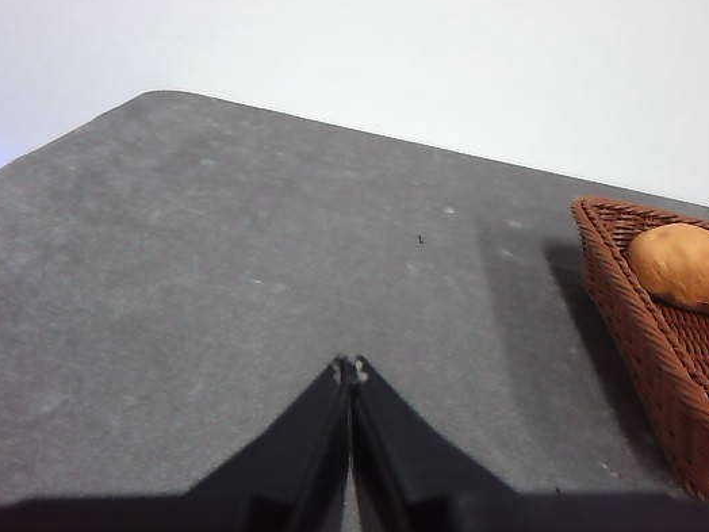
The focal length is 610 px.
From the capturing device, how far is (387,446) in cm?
9.2

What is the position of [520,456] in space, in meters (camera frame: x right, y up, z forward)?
(0.084, -0.097, 0.316)

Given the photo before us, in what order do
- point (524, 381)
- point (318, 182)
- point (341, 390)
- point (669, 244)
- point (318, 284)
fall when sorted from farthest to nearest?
point (318, 182) > point (669, 244) > point (318, 284) > point (524, 381) > point (341, 390)

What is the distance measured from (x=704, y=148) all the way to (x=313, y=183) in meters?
0.494

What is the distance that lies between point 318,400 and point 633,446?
0.954 feet

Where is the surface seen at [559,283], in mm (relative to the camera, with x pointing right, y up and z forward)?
(163, -14, 491)

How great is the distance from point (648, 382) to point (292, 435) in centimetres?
29.9

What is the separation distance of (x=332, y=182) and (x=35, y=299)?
305mm

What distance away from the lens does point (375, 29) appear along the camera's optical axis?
0.698m

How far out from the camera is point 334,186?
0.580m

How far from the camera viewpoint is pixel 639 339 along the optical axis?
0.340 metres

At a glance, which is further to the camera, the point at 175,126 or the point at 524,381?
the point at 175,126

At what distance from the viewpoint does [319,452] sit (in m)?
0.092

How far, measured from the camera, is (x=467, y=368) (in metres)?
0.371

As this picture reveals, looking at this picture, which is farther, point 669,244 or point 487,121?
point 487,121

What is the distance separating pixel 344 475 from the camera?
0.122 meters

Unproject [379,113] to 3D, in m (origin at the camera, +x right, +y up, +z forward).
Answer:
(0.030, 0.185, 0.737)

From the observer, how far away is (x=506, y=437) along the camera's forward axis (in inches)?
12.84

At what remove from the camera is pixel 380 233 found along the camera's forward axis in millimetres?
507

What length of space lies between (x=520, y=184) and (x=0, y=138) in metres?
0.648

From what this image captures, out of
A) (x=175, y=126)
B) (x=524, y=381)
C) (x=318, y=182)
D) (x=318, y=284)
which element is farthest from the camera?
(x=175, y=126)

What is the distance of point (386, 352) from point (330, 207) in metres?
0.196

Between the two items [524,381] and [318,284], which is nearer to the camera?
[524,381]
